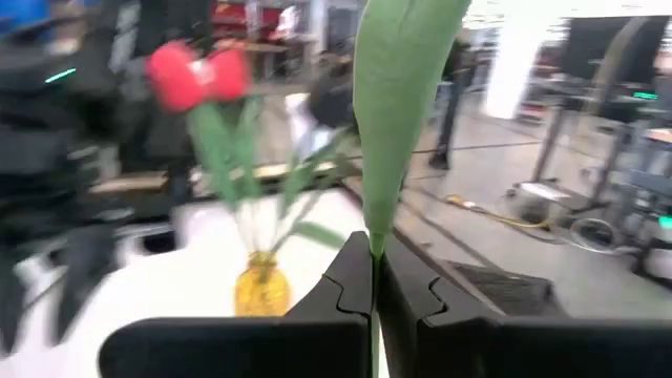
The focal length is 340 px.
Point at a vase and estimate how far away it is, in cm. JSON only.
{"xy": [263, 284], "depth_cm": 35.6}
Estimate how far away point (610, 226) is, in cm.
243.9
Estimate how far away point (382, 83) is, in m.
0.081
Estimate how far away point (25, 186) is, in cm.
23.8
